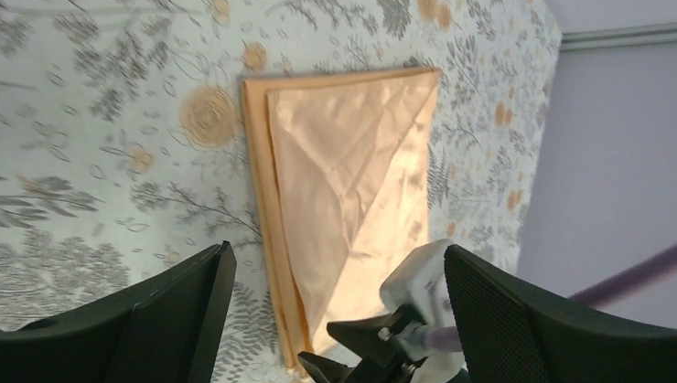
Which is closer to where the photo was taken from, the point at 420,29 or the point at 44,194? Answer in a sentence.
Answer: Looking at the point at 420,29 and the point at 44,194, what sits nearer the lens is the point at 44,194.
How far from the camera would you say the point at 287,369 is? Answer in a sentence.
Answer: Along the camera's viewing axis, the point at 287,369 is 34.5 cm out.
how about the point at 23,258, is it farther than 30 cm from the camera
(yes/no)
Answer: no
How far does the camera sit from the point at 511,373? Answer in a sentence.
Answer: Looking through the camera, the point at 511,373 is about 8.8 cm away.
